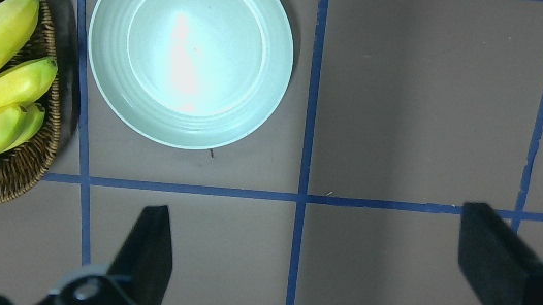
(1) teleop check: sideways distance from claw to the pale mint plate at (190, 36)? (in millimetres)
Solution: 107 mm left
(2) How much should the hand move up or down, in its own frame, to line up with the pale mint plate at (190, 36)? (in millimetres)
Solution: 32 mm up
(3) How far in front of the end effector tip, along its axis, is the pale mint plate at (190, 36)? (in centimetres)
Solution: 32.9 cm
